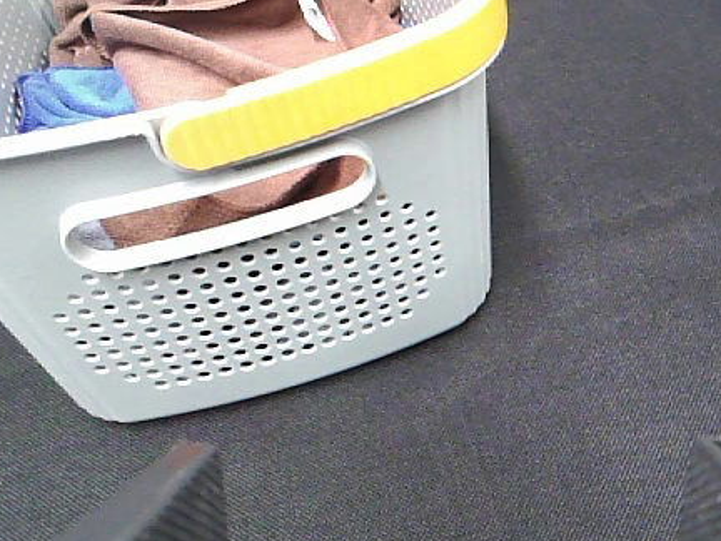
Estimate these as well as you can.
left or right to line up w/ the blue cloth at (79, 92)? It's left for the blue cloth at (79, 92).
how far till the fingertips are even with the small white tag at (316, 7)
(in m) Roughly 0.440 m ahead of the tips.
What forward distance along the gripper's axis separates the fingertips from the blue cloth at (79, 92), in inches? Looks like 15.5 in.
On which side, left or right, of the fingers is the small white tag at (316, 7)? Left, no doubt.
